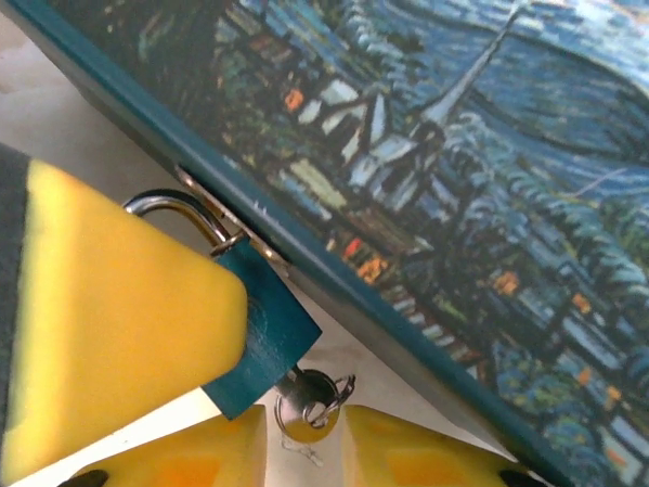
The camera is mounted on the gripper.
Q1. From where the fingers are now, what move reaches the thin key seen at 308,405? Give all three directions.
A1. 1 mm right, 9 mm up, 3 mm back

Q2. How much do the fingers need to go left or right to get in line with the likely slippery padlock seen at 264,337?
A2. 8 mm left

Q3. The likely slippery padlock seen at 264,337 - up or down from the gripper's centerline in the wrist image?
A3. up

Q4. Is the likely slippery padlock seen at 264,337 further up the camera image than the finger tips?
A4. yes

